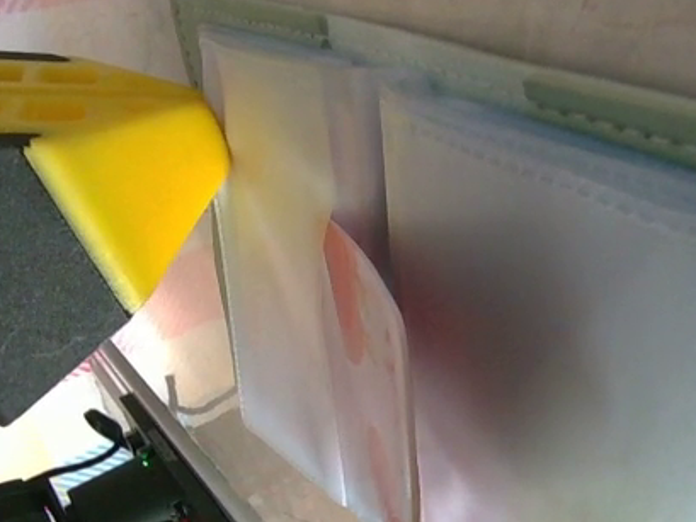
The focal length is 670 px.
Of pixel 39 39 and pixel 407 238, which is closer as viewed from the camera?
pixel 407 238

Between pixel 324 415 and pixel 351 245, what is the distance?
4.6 cm

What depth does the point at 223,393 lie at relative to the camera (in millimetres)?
259

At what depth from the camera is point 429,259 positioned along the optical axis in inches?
3.48

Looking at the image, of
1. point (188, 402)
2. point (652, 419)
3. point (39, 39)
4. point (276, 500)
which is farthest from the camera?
point (188, 402)

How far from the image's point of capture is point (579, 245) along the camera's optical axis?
6.6 cm

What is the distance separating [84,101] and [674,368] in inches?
4.39

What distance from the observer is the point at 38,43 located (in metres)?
0.304

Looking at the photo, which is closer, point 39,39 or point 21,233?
point 21,233

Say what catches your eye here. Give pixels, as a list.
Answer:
- pale credit card (378,335)

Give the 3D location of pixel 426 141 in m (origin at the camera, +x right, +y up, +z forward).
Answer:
(0.010, 0.014, 0.082)

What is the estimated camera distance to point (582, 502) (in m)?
0.076

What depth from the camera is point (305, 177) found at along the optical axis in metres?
0.116

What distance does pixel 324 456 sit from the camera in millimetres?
143

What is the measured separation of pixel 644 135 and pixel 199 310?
19.6 cm

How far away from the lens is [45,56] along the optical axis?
0.150 metres

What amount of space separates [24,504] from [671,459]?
423mm

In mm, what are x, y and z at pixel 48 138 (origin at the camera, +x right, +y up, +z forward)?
(-47, 19, 112)
